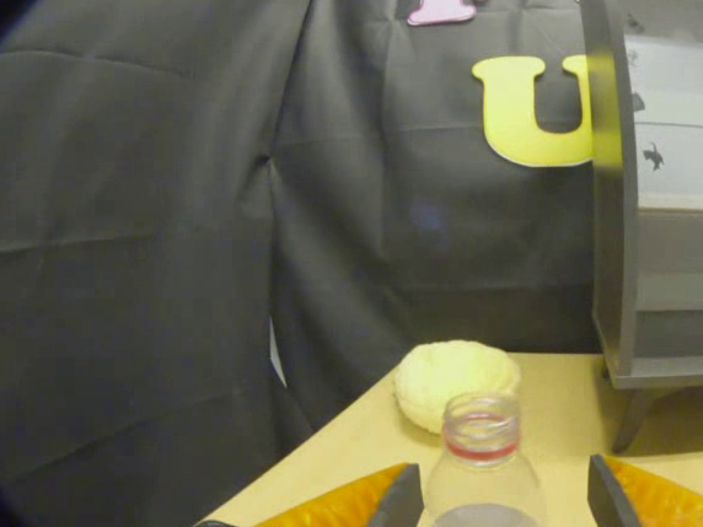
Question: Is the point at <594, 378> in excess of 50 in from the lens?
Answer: No.

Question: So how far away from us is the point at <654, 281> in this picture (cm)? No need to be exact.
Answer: The depth is 52 cm.

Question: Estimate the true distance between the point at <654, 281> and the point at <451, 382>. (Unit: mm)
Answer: Straight line: 408 mm.

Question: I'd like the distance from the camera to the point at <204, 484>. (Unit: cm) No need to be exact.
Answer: I'd estimate 78 cm.

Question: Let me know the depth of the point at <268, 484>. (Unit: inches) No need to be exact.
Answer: That's 18 in.

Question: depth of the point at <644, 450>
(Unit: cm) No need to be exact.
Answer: The camera is 35 cm from the point at <644, 450>.

